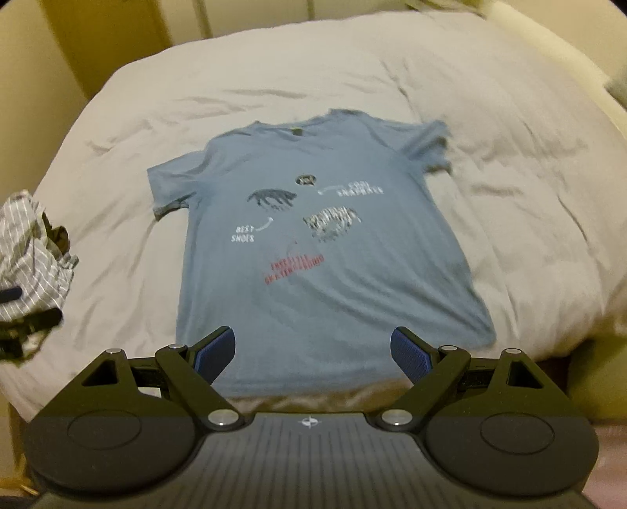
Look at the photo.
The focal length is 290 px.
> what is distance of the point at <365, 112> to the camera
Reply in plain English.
The point at <365, 112> lies at roughly 60.4 cm from the camera.
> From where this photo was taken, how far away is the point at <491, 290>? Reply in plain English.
The camera is separated from the point at <491, 290> by 39.5 cm.
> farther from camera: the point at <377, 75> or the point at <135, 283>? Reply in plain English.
Of the pair the point at <377, 75> and the point at <135, 283>, the one farther out is the point at <377, 75>.
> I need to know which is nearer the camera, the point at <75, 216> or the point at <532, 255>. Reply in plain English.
Of the point at <75, 216> and the point at <532, 255>, nearest the camera position is the point at <532, 255>.
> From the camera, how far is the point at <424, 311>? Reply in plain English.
The point at <424, 311> appears at a camera distance of 39.3 cm.
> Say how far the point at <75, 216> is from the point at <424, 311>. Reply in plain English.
In the real scene, the point at <75, 216> and the point at <424, 311> are separated by 78.4 cm, point to point.
